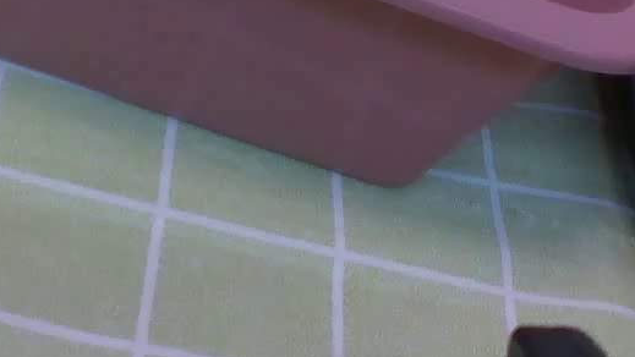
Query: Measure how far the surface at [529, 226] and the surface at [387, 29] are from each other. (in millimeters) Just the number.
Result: 95
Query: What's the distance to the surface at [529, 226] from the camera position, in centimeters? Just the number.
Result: 31.5
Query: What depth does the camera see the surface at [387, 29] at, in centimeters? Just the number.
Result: 24.4
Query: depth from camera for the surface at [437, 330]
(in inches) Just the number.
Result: 11.0
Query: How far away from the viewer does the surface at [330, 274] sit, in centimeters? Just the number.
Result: 27.9
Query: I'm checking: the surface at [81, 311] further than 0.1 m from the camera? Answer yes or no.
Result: yes
